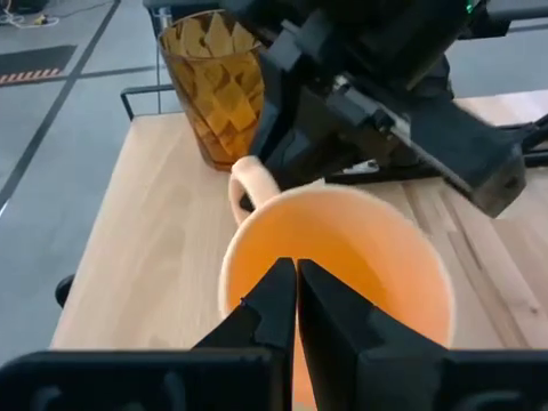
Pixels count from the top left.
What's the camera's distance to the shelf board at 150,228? Around 0.296 m
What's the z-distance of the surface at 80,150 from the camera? Around 1.978 m
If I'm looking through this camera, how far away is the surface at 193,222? Around 0.298 m
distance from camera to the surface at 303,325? Around 0.090 m
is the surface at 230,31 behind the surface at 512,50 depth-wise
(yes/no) No
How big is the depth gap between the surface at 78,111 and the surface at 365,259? Around 2.077 m
